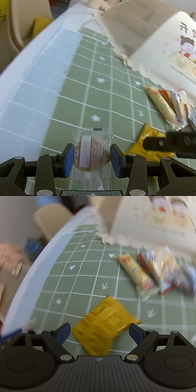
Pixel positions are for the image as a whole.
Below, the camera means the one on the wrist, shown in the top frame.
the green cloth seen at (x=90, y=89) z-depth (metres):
0.30
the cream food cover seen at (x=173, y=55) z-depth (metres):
0.43
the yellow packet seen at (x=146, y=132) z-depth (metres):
0.28
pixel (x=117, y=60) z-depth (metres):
0.43
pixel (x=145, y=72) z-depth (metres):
0.44
